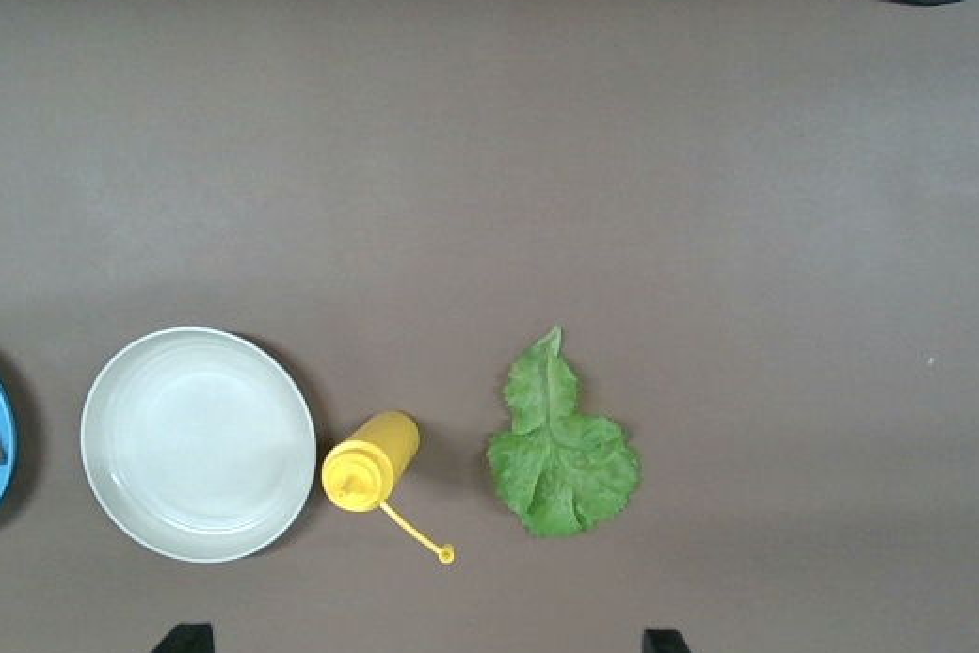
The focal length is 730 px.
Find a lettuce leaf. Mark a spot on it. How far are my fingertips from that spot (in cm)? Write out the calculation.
Where the fingertips would meet: pixel (434, 646), depth ≈ 16.4 cm
Lettuce leaf: pixel (563, 452), depth ≈ 59.0 cm
Forward = object depth - fingertip depth = 59.0 - 16.4 = 42.6 cm
Right of the fingertips ≈ 7.6 cm
Down from the fingertips ≈ -0.2 cm
Straight-line distance = √(forward² + right² + down²) = √(42.6² + 7.6² + (-0.2)²) = 43.3 cm
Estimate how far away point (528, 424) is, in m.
0.588
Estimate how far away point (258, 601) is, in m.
0.640
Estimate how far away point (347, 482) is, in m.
0.463
